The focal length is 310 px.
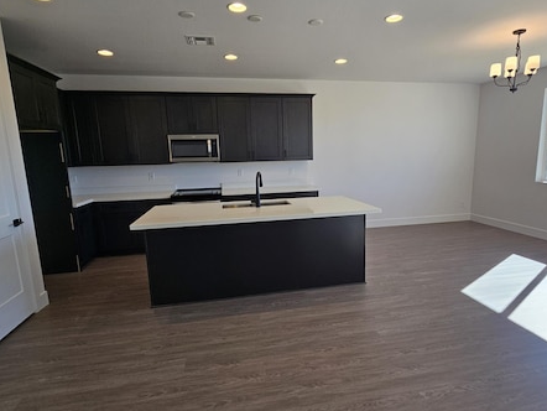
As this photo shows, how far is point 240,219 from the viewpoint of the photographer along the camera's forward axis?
2.95 meters

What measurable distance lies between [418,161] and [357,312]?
4.16 metres

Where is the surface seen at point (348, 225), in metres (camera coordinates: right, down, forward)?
(0.83, 0.22, 3.33)

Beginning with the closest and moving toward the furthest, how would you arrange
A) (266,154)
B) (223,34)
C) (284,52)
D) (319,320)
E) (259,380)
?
(259,380) < (319,320) < (223,34) < (284,52) < (266,154)

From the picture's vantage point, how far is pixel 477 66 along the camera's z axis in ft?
14.8

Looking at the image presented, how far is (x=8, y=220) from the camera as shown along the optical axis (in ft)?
9.41

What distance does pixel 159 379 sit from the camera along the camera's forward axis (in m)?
2.14

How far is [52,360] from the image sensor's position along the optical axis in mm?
2435

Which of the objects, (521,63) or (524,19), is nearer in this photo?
(524,19)

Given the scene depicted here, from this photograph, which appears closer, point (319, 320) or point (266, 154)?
point (319, 320)

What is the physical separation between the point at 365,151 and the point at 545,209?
304 centimetres

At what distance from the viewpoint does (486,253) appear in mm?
4208

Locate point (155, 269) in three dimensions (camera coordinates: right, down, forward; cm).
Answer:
(-112, 62, 310)

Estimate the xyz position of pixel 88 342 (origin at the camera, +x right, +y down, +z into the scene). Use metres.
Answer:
(-1.48, 1.11, 2.64)

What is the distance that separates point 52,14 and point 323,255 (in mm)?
3320

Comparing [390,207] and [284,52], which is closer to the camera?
[284,52]

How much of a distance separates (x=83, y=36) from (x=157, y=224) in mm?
2189

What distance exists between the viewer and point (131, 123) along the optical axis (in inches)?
190

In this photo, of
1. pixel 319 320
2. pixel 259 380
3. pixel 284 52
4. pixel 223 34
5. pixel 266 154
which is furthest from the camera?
pixel 266 154

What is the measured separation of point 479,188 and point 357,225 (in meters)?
4.21

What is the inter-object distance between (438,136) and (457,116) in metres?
0.54

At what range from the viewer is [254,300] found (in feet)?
10.4

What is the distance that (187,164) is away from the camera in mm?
5288
